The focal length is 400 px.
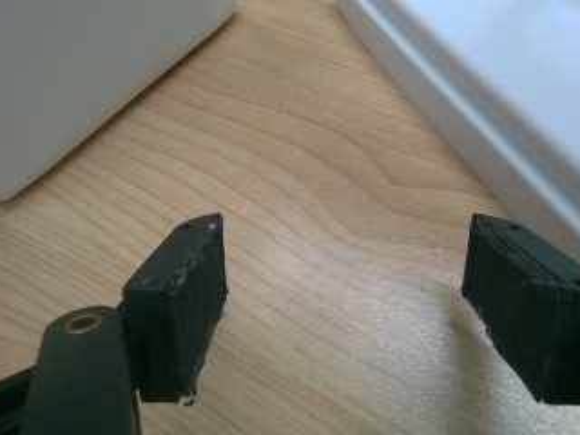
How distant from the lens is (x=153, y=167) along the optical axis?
164mm

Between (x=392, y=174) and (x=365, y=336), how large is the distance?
5.9 cm

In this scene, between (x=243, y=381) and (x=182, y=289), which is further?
(x=243, y=381)

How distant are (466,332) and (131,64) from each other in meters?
0.167

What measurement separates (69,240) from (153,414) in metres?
0.075

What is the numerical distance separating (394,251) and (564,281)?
64mm

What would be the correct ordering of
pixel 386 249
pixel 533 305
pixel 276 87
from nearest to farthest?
pixel 533 305 → pixel 386 249 → pixel 276 87

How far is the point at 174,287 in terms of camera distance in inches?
2.73

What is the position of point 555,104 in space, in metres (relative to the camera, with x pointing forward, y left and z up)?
(0.112, -0.079, 0.034)

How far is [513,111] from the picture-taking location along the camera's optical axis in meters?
0.115

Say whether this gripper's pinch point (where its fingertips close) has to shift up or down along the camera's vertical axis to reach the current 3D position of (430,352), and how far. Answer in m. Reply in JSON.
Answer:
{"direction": "down", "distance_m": 0.031}

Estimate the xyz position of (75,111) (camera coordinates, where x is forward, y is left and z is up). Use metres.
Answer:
(0.162, 0.086, 0.043)

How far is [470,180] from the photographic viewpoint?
13.4 centimetres

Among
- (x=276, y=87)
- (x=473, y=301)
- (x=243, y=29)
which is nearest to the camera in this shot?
(x=473, y=301)

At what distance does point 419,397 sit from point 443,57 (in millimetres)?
112

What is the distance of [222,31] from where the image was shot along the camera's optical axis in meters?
0.208

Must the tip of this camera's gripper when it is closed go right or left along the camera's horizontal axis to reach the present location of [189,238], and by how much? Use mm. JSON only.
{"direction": "left", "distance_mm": 37}

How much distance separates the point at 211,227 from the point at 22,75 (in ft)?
0.338

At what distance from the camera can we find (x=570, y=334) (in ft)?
0.205

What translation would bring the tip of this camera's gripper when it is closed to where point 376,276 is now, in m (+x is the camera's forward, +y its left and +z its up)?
(0.010, -0.012, -0.012)

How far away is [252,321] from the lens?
122 millimetres

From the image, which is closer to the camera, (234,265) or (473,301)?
(473,301)

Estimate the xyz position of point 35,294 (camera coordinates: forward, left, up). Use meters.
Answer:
(0.141, 0.088, -0.027)

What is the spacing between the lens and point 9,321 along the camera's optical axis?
137 mm

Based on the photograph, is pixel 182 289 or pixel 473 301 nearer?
pixel 182 289

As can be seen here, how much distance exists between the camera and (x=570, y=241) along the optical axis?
4.15 inches

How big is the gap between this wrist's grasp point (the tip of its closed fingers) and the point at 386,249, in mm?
22
